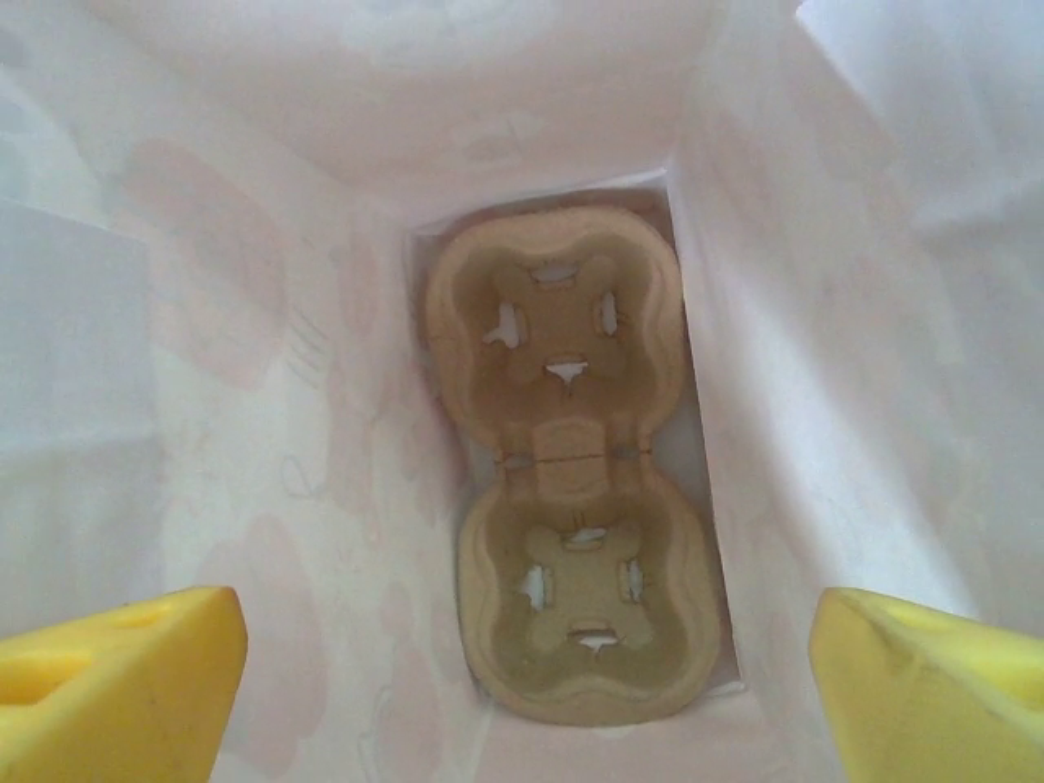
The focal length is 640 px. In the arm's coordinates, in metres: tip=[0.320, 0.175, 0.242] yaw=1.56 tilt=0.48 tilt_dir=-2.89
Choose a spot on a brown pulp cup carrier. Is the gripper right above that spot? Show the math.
Brown pulp cup carrier: pixel (589, 607)
Spot straight below the gripper: (581, 464)
Offset right in the picture ≈ 0.004 m
Offset up in the picture ≈ -0.071 m
Picture right, in the arm's axes = (cos(yaw), sin(yaw)) = (cos(1.56), sin(1.56)) = (0.011, 1.000)
Picture up, in the arm's axes = (-sin(yaw), cos(yaw)) = (-1.000, 0.011)
Move = offset right · picture right + offset up · picture up = 0.004 · (0.011, 1.000) + (-0.071) · (-1.000, 0.011) = (0.071, 0.003) m
Target = tip + move = (0.320, 0.175) + (0.071, 0.003) = (0.391, 0.178) m
Distance to move = √(0.071² + 0.003²) = 0.071 m
Lined up (within 0.02 m)? 0.071 ≥ 0.02, so no
